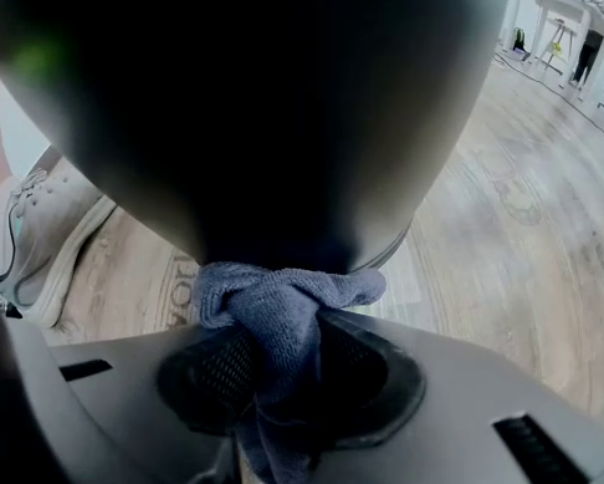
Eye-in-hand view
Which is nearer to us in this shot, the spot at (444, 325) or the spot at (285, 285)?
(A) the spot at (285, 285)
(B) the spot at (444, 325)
(A)
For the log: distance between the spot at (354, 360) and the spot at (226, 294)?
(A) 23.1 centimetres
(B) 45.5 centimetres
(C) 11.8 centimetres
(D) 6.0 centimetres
(D)
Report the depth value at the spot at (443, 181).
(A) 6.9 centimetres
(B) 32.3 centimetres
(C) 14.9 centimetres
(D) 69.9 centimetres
(C)
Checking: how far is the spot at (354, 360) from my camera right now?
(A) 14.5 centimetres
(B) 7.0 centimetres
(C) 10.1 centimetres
(B)
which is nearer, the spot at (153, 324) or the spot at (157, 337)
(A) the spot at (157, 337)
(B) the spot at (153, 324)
(A)
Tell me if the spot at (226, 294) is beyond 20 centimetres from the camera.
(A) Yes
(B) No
(B)
